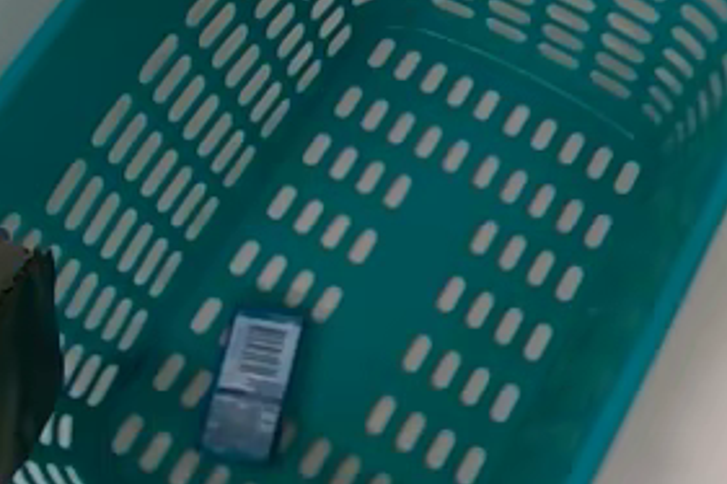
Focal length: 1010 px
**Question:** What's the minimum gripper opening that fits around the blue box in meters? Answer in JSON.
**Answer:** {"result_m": 0.04}

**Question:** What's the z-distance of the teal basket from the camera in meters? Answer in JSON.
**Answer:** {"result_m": 0.35}

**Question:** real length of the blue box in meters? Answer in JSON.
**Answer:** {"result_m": 0.07}

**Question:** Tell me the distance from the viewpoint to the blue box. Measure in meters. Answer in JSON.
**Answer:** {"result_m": 0.51}

